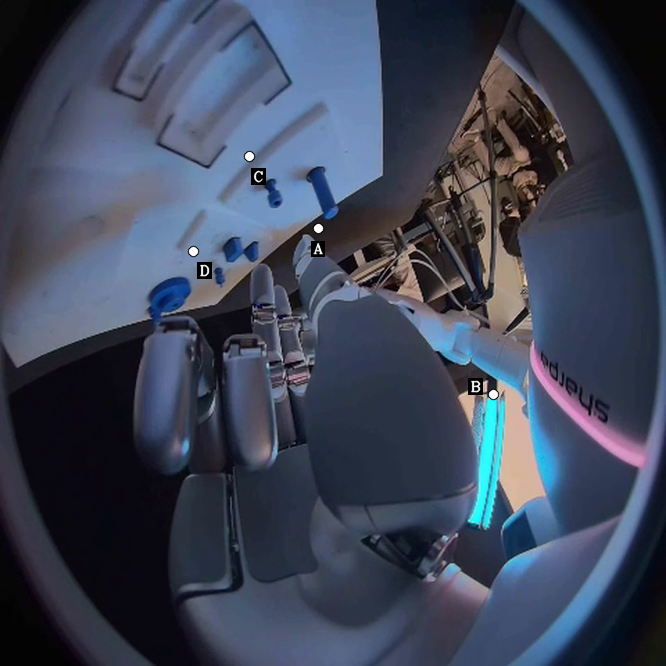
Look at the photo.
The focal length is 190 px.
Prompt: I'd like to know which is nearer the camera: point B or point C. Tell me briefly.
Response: point C

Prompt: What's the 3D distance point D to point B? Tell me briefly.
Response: Looks like 83.0 cm.

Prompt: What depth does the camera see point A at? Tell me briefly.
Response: Its depth is about 32.9 cm.

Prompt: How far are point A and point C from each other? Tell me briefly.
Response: I'd say 22.4 cm.

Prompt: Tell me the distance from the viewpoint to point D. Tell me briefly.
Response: It's roughly 17.2 cm from the lens.

